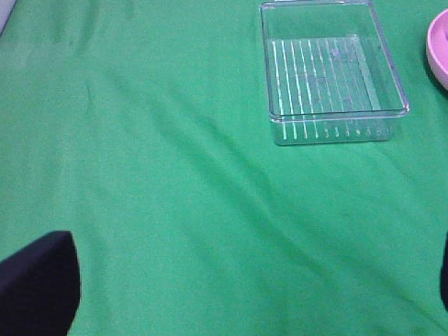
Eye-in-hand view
1. Is the green cloth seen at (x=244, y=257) at a distance of less than 20 centimetres from the tips of the gripper fingers? True or false?
false
